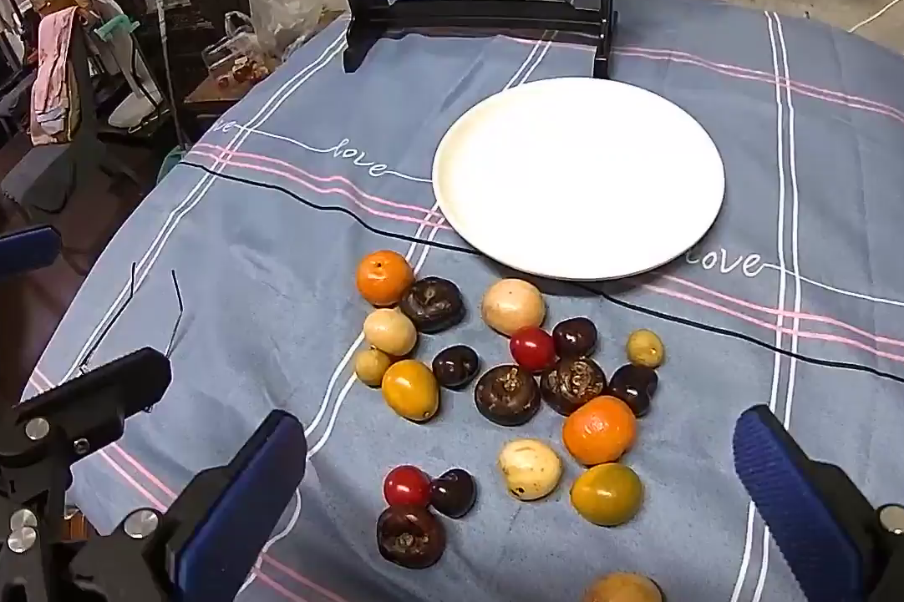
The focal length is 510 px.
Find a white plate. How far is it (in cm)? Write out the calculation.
Location: (563, 178)
Endpoints: (433, 179), (723, 179)
Size in the image = 723 - 433 = 290 px
Actual size ≈ 25.9 cm
Depth = focal length × actual size / size in the image = 510 × 25.9 / 290 = 45.5 cm
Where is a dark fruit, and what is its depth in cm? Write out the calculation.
Location: (508, 392)
Endpoints: (474, 395), (539, 395)
Size in the image = 539 - 474 = 65 px
Actual size ≈ 4.3 cm
Depth = focal length × actual size / size in the image = 510 × 4.3 / 65 = 33.7 cm
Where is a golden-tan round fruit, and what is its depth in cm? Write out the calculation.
Location: (410, 389)
Endpoints: (389, 367), (435, 413)
Size in the image = √((435 - 389)² + (413 - 367)²) = 65 px
Actual size ≈ 4.4 cm
Depth = focal length × actual size / size in the image = 510 × 4.4 / 65 = 34.5 cm
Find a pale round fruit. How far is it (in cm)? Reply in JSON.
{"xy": [530, 468], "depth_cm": 29.2}
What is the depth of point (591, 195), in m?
0.456
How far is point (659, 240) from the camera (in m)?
0.408
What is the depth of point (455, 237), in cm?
44.3
